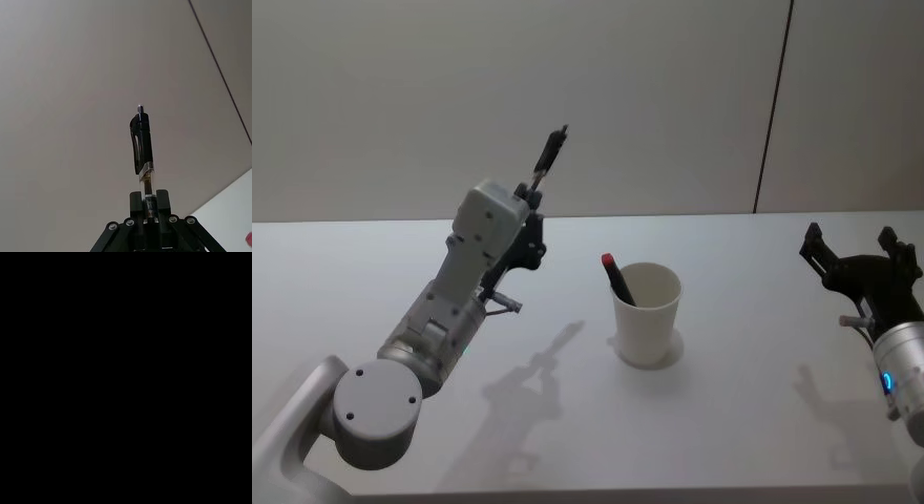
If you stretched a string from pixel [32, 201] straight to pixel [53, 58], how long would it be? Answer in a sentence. Measured point to point, pixel [32, 201] and pixel [53, 58] are 264 millimetres apart.
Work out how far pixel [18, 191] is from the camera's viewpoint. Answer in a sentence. The camera's distance to pixel [18, 191] comes out to 464 millimetres.
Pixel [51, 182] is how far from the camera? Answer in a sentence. Along the camera's viewing axis, pixel [51, 182] is 479 millimetres out.
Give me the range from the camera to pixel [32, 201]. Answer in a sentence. Pixel [32, 201] has a depth from the camera of 472 millimetres.
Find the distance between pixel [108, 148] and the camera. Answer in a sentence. The camera sees pixel [108, 148] at a depth of 504 millimetres.
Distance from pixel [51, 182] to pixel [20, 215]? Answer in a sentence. The distance of pixel [20, 215] from pixel [51, 182] is about 79 millimetres.
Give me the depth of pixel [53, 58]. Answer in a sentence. From the viewpoint of this photo, pixel [53, 58] is 463 millimetres away.
